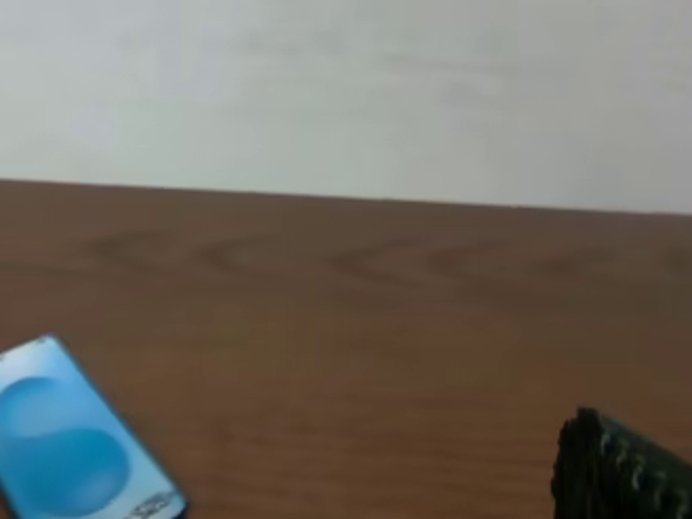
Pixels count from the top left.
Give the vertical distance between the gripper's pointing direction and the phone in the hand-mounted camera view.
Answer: Go 217 millimetres down.
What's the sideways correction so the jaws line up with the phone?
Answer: 83 millimetres to the left, roughly.
